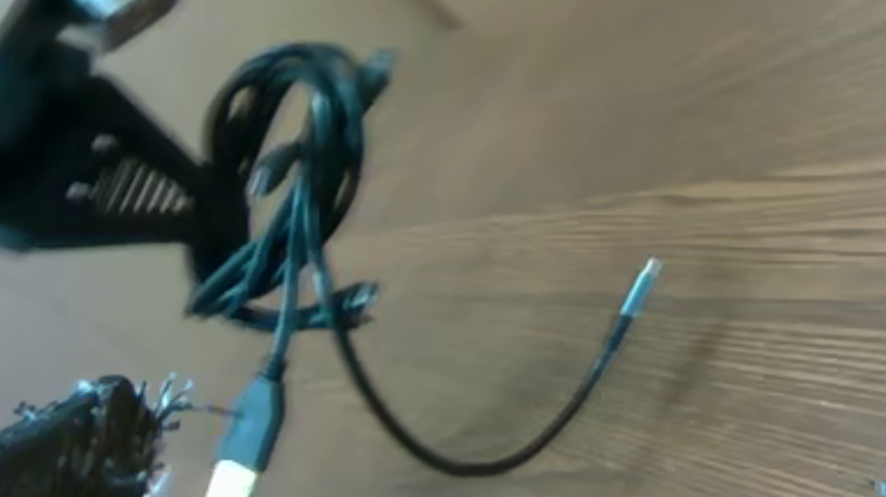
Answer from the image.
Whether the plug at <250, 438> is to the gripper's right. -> no
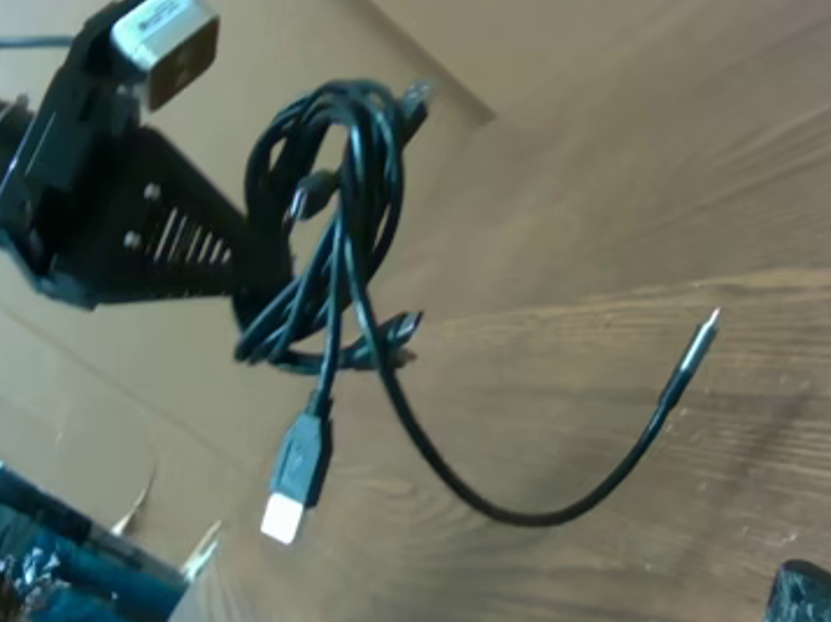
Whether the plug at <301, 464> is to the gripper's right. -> no
